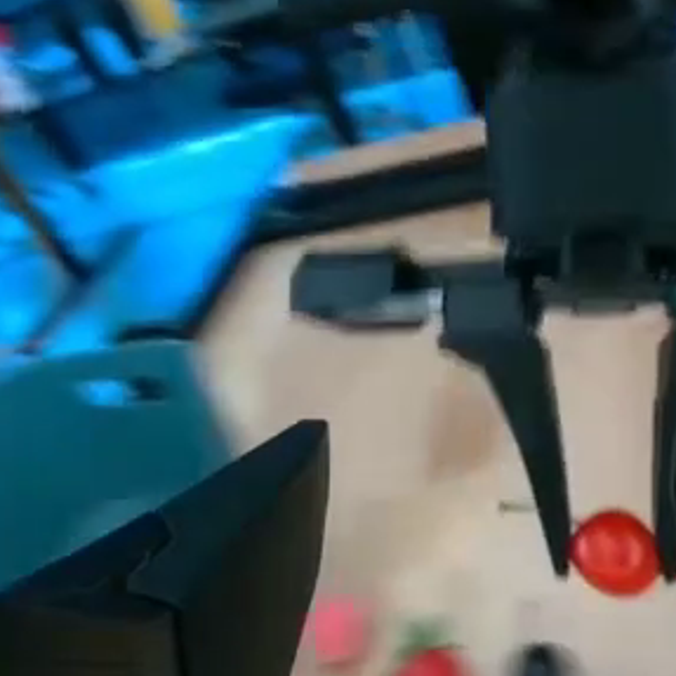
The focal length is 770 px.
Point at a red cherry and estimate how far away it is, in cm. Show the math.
Location: (613, 554)
Opposite edges: (614, 509), (614, 594)
Size in pixels = 594 - 509 = 85 px
True size: about 2.4 cm
Depth = focal length * true size / size in pixels = 770 * 2.4 / 85 = 21.7 cm
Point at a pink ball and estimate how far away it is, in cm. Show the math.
Location: (338, 618)
Opposite edges: (339, 597), (339, 663)
Size in pixels = 663 - 597 = 66 px
True size: about 3.0 cm
Depth = focal length * true size / size in pixels = 770 * 3.0 / 66 = 35.0 cm
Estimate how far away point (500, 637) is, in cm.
35.4
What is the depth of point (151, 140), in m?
3.824
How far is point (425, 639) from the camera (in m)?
0.364
